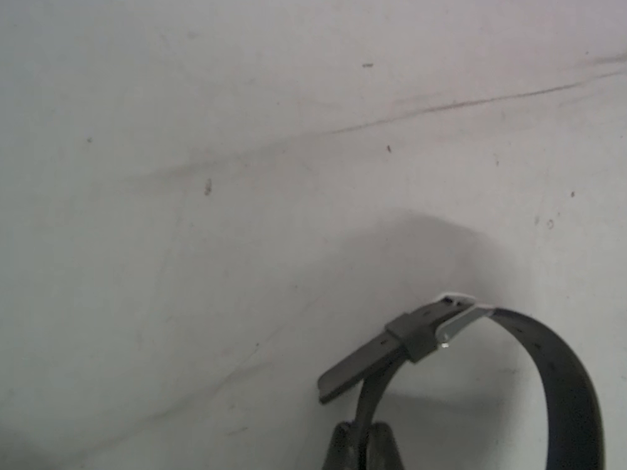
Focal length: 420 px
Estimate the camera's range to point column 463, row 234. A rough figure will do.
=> About 0.12 metres.
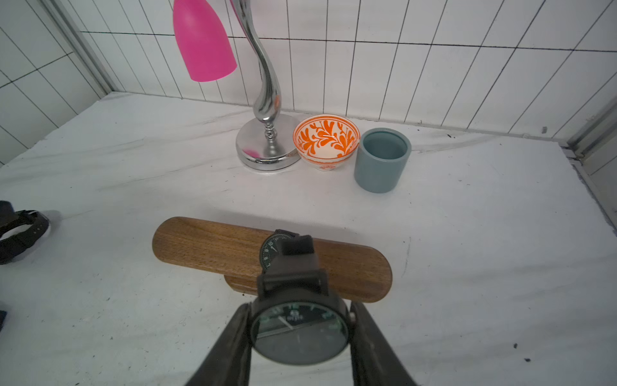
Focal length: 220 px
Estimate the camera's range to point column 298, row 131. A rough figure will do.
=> About 0.39 metres.
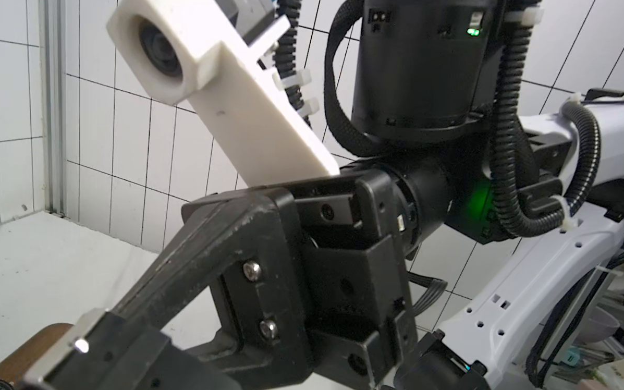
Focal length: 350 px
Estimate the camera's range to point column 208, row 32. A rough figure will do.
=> About 0.11 metres.
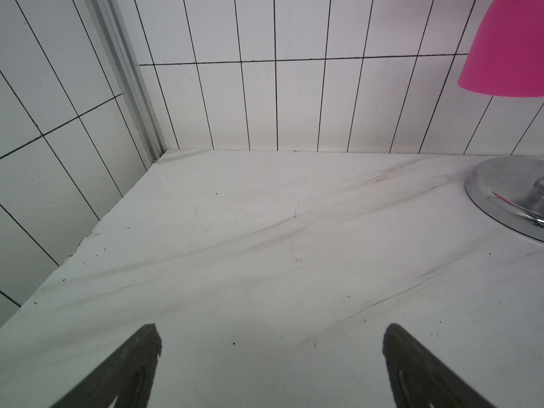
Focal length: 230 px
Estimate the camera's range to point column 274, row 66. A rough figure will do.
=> About 0.37 metres.
